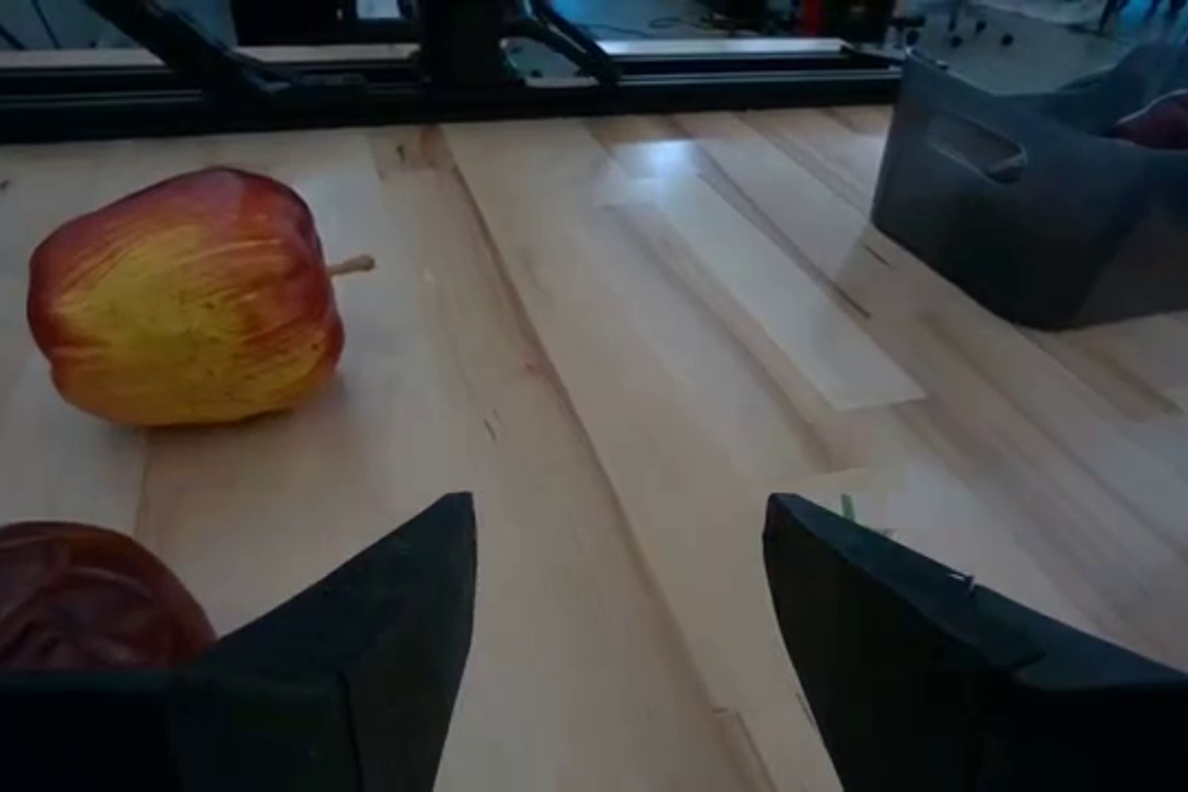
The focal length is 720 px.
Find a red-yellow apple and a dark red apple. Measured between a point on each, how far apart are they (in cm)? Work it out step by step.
Red-yellow apple: at (183, 298), depth ≈ 19.3 cm
Dark red apple: at (29, 595), depth ≈ 10.7 cm
Gap across the image ≈ 6.1 cm
Depth gap = 19.3 − 10.7 = 8.6 cm
Straight-line distance = √(gap across the image² + depth gap²) = √(6.1² + 8.6²) = 10.5 cm
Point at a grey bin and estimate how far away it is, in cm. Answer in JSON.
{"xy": [1072, 188], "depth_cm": 27.2}
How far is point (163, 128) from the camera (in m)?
0.40
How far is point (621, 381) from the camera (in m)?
0.26
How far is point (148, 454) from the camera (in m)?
0.22
